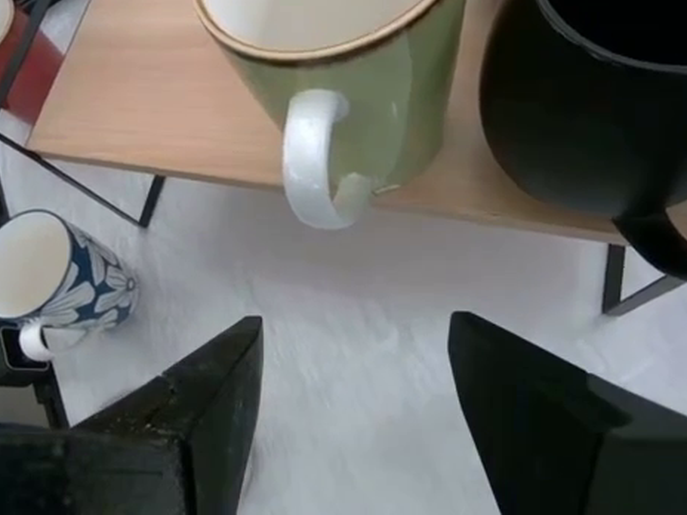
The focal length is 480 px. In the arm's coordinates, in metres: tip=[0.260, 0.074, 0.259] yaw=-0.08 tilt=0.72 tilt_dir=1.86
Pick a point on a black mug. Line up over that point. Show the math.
Black mug: pixel (631, 65)
Spot straight below the gripper: (430, 381)
Gap right in the picture ≈ 0.075 m
Gap up in the picture ≈ 0.070 m
Picture right, in the arm's axes = (cos(yaw), sin(yaw)) = (cos(-0.08), sin(-0.08)) = (0.997, -0.080)
Picture up, in the arm's axes = (-sin(yaw), cos(yaw)) = (0.080, 0.997)
Move = gap right × picture right + gap up × picture up = 0.075 × (0.997, -0.080) + 0.070 × (0.080, 0.997) = (0.080, 0.064) m
New position = tip + move = (0.260, 0.074) + (0.080, 0.064) = (0.340, 0.138) m
Distance to move = √(0.080² + 0.064²) = 0.102 m
Lined up before moving (within 0.02 m)? 0.102 ≥ 0.02, so no
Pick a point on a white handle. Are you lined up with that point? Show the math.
White handle: pixel (319, 108)
Spot straight below the gripper: (430, 381)
Gap right in the picture ≈ -0.012 m
Gap up in the picture ≈ 0.074 m
Picture right, in the arm's axes = (cos(yaw), sin(yaw)) = (cos(-0.08), sin(-0.08)) = (0.997, -0.080)
Picture up, in the arm's axes = (-sin(yaw), cos(yaw)) = (0.080, 0.997)
Move = gap right × picture right + gap up × picture up = -0.012 × (0.997, -0.080) + 0.074 × (0.080, 0.997) = (-0.006, 0.075) m
New position = tip + move = (0.260, 0.074) + (-0.006, 0.075) = (0.254, 0.149) m
Distance to move = √((-0.006)² + 0.075²) = 0.075 m
Lined up (within 0.02 m)? 0.075 ≥ 0.02, so no
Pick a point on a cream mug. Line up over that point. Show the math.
Cream mug: pixel (341, 48)
Spot straight below the gripper: (430, 381)
Gap right in the picture ≈ -0.001 m
Gap up in the picture ≈ 0.082 m
Picture right, in the arm's axes = (cos(yaw), sin(yaw)) = (cos(-0.08), sin(-0.08)) = (0.997, -0.080)
Picture up, in the arm's axes = (-sin(yaw), cos(yaw)) = (0.080, 0.997)
Move = gap right × picture right + gap up × picture up = -0.001 × (0.997, -0.080) + 0.082 × (0.080, 0.997) = (0.006, 0.082) m
New position = tip + move = (0.260, 0.074) + (0.006, 0.082) = (0.266, 0.156) m
Distance to move = √(0.006² + 0.082²) = 0.082 m
Lined up before moving (within 0.02 m)? 0.082 ≥ 0.02, so no
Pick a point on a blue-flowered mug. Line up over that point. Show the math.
Blue-flowered mug: pixel (55, 283)
Spot straight below the gripper: (430, 381)
Gap right in the picture ≈ -0.241 m
Gap up in the picture ≈ 0.064 m
Picture right, in the arm's axes = (cos(yaw), sin(yaw)) = (cos(-0.08), sin(-0.08)) = (0.997, -0.080)
Picture up, in the arm's axes = (-sin(yaw), cos(yaw)) = (0.080, 0.997)
Move = gap right × picture right + gap up × picture up = -0.241 × (0.997, -0.080) + 0.064 × (0.080, 0.997) = (-0.235, 0.083) m
New position = tip + move = (0.260, 0.074) + (-0.235, 0.083) = (0.025, 0.157) m
Distance to move = √((-0.235)² + 0.083²) = 0.249 m
Lined up before moving (within 0.02 m)? 0.249 ≥ 0.02, so no
